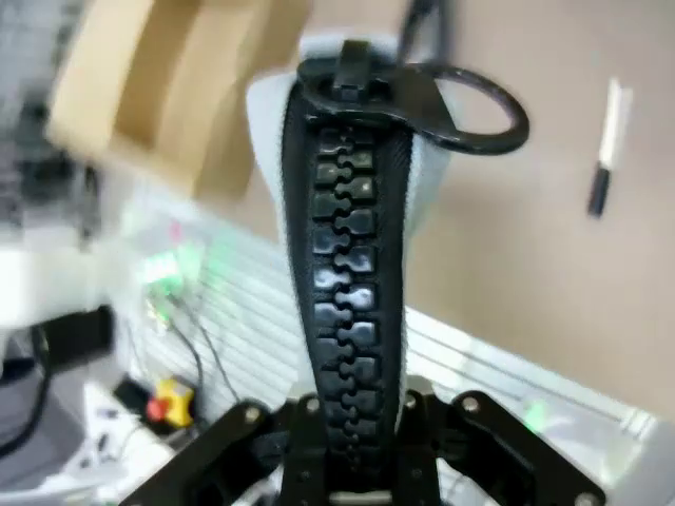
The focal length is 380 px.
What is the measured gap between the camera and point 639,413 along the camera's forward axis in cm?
40.4

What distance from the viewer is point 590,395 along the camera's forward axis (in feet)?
1.420

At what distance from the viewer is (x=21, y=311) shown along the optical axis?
38.8 centimetres

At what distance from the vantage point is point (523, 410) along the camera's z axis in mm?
481

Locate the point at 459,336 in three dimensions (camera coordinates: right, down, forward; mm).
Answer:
(170, 105, 511)

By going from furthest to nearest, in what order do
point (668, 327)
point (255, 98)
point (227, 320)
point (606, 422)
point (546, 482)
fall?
point (227, 320)
point (606, 422)
point (668, 327)
point (255, 98)
point (546, 482)

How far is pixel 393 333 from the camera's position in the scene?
7.8 cm

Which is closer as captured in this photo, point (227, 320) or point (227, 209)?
point (227, 209)

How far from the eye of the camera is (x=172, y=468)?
3.21 inches

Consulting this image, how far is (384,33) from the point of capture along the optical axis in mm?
352

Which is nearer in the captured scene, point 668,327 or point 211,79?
point 668,327

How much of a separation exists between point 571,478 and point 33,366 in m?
2.922

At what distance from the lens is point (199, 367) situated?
69.8 cm

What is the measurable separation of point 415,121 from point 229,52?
44.7 centimetres

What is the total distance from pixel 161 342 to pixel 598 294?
0.778 m

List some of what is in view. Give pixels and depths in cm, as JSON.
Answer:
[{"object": "marker", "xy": [606, 147], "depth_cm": 28.7}, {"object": "cardboard box", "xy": [158, 95], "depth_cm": 45.7}]

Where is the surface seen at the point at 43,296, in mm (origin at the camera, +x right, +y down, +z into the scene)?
(-415, 50, 433)

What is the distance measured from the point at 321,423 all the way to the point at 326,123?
7.2cm
